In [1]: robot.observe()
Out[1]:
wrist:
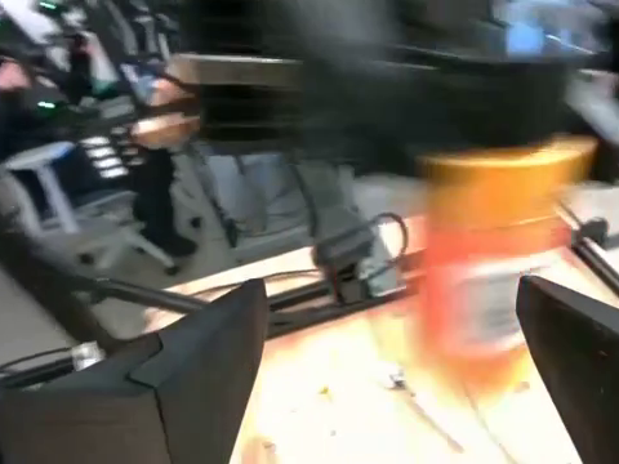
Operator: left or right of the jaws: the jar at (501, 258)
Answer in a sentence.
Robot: Relative to the end effector, the jar at (501, 258) falls on the right.
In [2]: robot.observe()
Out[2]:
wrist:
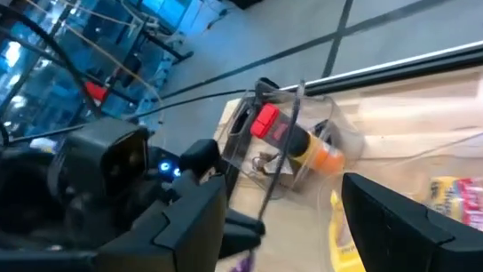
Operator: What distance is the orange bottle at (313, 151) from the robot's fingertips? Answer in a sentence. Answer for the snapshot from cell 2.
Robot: From the end effector fingertips to the orange bottle at (313, 151) it is 0.311 m.
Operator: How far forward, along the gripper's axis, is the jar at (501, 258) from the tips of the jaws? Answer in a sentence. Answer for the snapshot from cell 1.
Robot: Measured along the approach axis, the fingertips are short of the jar at (501, 258) by 0.028 m.
